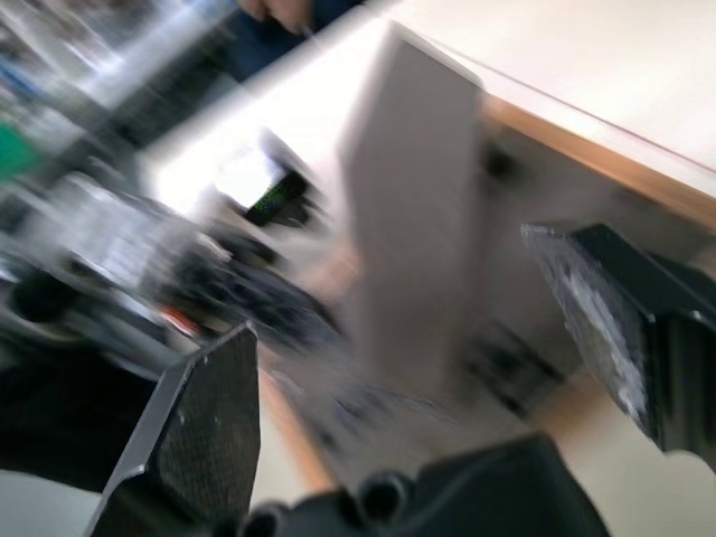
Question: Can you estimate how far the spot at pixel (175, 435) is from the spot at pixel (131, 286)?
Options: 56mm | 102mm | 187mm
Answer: 187mm

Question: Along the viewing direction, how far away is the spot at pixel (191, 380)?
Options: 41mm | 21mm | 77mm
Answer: 77mm

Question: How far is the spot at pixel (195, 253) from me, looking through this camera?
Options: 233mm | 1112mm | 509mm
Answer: 233mm

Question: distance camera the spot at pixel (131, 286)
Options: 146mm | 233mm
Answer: 233mm

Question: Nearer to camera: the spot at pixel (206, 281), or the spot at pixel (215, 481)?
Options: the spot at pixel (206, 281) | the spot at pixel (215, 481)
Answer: the spot at pixel (215, 481)

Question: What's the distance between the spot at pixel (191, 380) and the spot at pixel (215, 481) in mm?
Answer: 18mm

